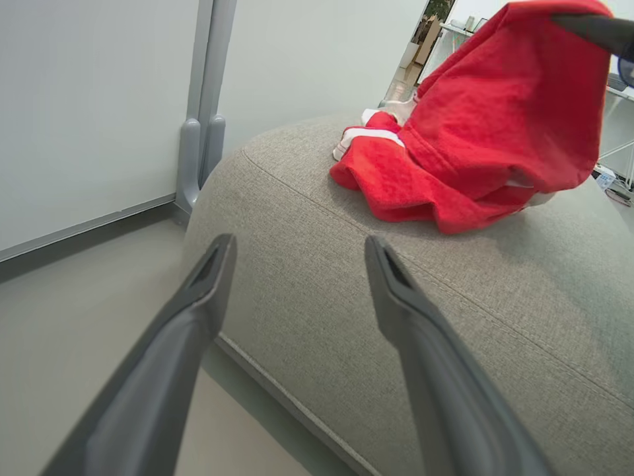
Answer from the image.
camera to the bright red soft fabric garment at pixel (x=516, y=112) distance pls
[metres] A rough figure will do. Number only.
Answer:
0.28
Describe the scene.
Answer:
A bright red cloth with a white band is bunched on a rounded grey upholstered seat, with part of it held up by a dark object at the upper right. Two dark gripper fingers reach in from the bottom. Pale panels with a grey frame stand on the left, and white furniture is visible in the background.
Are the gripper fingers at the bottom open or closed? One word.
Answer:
Open
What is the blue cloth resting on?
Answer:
The cloth is actually red, and it rests on a grey padded seat.
